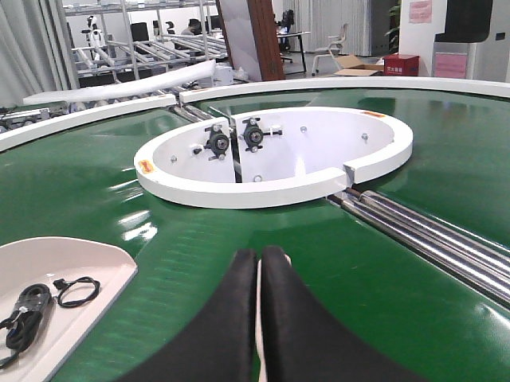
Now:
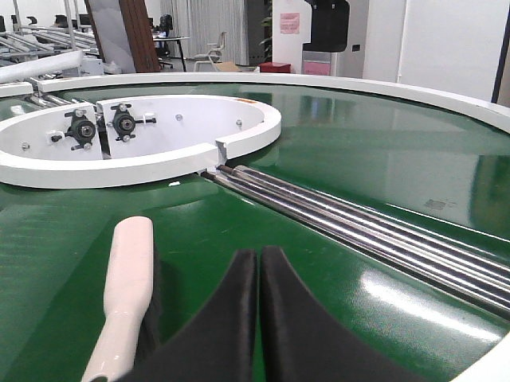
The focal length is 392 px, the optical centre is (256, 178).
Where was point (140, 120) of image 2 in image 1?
[268, 132]
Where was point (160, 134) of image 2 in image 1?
[285, 145]
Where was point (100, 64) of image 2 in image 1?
[230, 72]
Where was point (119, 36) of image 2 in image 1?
[247, 43]
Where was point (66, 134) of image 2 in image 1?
[205, 147]
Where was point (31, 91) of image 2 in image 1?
[174, 102]
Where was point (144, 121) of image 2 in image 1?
[271, 133]
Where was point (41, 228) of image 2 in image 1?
[193, 246]
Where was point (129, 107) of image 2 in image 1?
[258, 120]
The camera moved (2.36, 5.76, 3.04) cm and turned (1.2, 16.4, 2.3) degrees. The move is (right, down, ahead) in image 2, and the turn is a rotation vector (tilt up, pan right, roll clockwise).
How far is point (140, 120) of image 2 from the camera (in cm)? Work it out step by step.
In image 1: (268, 132)
Lens distortion: small
Corrected for the turn = (268, 132) rotated by (-1.2, -16.4, -2.3) degrees = (152, 141)
Parallax in y = 141 - 120 = 21 px
Pixels from centre = 141 - 178 = -37 px
Depth = (focal length · move down - pixels from centre · move ahead) / parallax = (392 · 5.76 - (-37) · 3.04) / 21 = (2257.92 - (-112.48)) / 21 = 2370.4 / 21 = 112.9 cm
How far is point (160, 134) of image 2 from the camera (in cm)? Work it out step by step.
In image 1: (285, 145)
Lens distortion: small
Corrected for the turn = (285, 145) rotated by (-1.2, -16.4, -2.3) degrees = (170, 154)
Parallax in y = 154 - 134 = 20 px
Pixels from centre = 154 - 178 = -24 px
Depth = (focal length · move down - pixels from centre · move ahead) / parallax = (392 · 5.76 - (-24) · 3.04) / 20 = (2257.92 - (-72.96)) / 20 = 2330.88 / 20 = 116.5 cm
